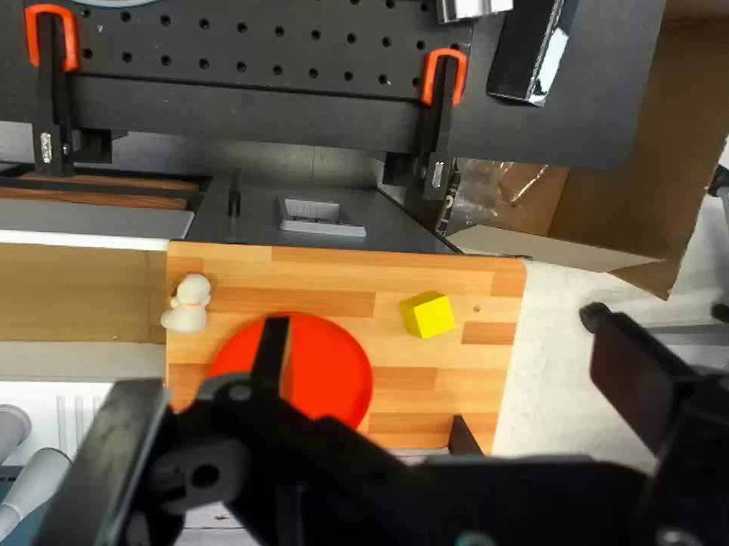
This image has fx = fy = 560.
Say whether the desk at pixel (351, 276) is located less than 0.4 meters from the camera that shot this. Write 1 for yes and 0 for no.

0

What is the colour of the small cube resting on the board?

Yellow

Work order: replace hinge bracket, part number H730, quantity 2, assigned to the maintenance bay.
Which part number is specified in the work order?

The part number specified in the work order is H730.

ok so pixel (548, 343) and the plate at pixel (329, 371), which one is further away from the camera in this shot

pixel (548, 343)

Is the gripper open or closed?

The gripper appears to be open.

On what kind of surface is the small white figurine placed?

The figurine is placed on a light wooden board with a striped, butcher-block pattern.

So how far away from us is pixel (224, 450) in this picture, in m? A rough figure will do.

0.11

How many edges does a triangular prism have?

A triangular prism has nine edges.

